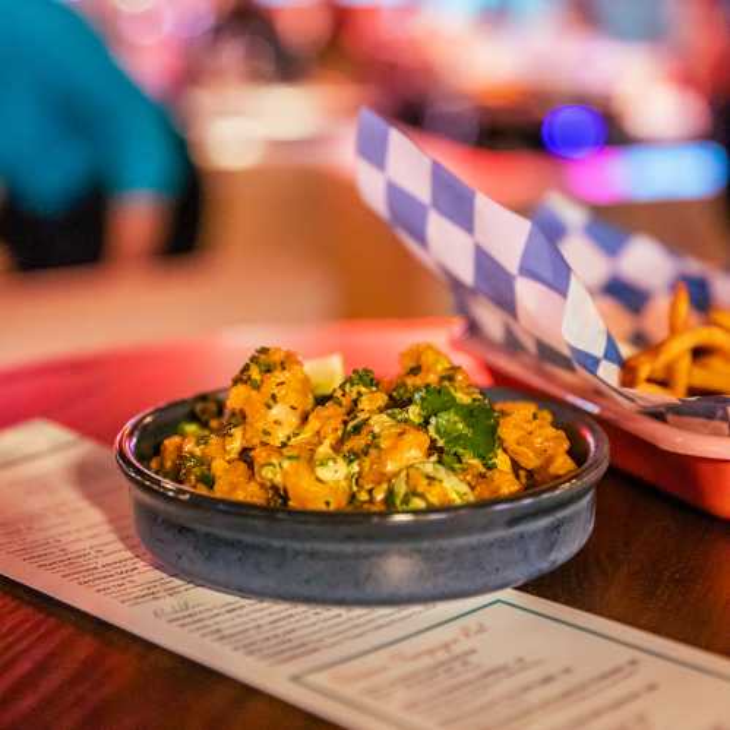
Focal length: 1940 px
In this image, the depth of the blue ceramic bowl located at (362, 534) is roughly 0.58 m.
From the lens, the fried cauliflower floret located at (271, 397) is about 0.63 m away.
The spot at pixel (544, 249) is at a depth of 0.68 m.
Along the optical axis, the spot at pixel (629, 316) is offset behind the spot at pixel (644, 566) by 0.24 m.
